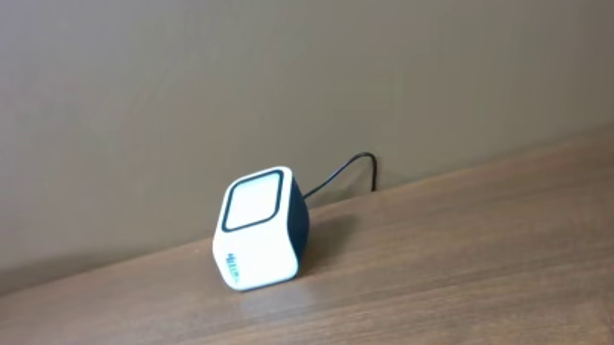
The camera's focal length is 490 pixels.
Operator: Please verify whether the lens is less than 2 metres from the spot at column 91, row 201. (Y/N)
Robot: Y
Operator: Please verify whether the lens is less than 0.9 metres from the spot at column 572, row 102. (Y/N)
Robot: Y
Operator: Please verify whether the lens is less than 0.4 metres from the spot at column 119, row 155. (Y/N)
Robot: N
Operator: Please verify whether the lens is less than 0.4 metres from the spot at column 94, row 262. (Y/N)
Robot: N
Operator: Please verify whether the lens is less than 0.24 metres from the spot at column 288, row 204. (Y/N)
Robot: N
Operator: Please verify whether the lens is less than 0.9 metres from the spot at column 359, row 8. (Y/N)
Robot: Y
